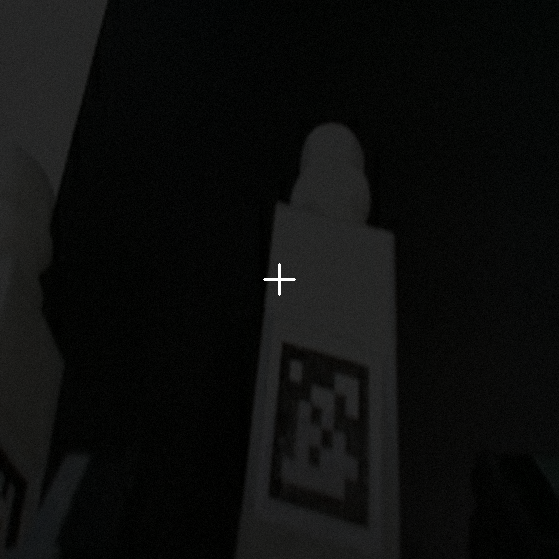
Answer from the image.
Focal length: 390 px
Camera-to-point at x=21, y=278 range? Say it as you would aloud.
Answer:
four inches
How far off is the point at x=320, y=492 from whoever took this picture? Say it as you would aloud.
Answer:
three inches
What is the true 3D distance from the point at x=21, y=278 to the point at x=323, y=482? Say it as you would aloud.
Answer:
three inches
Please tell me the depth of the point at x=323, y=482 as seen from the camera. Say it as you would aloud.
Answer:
three inches
